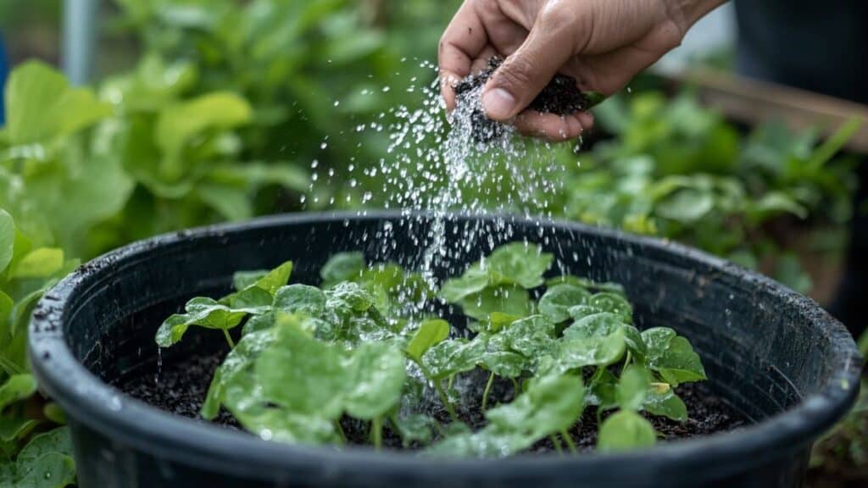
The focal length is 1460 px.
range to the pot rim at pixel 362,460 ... 32 inches.
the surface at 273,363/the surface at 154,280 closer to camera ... The surface at 273,363.
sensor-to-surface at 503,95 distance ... 45 inches.
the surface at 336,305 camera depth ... 40 inches.
